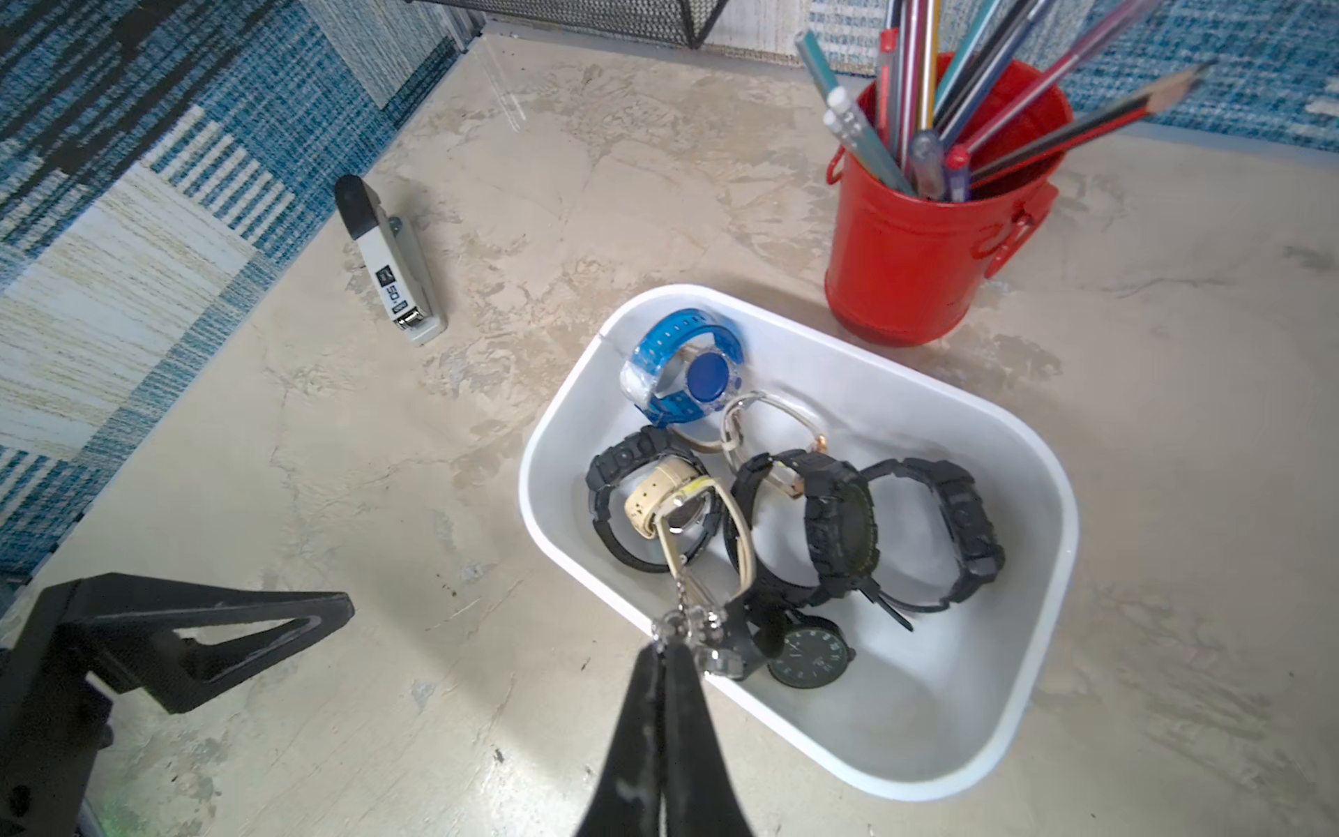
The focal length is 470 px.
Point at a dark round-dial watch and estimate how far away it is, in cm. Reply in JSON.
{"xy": [816, 655], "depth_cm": 23.1}
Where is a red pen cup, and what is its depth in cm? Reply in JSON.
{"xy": [918, 254], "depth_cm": 24.2}
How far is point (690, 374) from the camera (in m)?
0.306
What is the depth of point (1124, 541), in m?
0.246
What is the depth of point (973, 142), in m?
0.242
